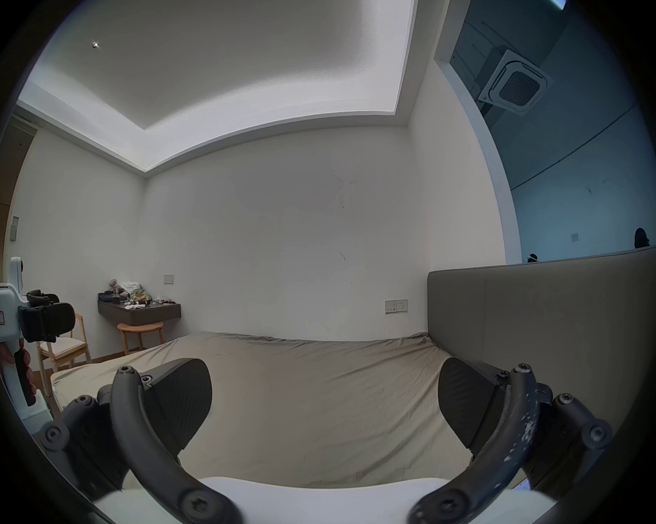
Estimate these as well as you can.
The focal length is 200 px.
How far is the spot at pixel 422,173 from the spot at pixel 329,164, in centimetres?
78.8 centimetres
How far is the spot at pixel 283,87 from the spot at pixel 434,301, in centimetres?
215.8 centimetres
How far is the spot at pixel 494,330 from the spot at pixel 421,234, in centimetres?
100.7 centimetres
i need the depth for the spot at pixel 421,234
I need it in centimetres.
145.8 centimetres
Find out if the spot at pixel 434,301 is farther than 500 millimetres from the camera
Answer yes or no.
yes
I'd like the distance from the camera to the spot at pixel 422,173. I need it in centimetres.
142.0 centimetres
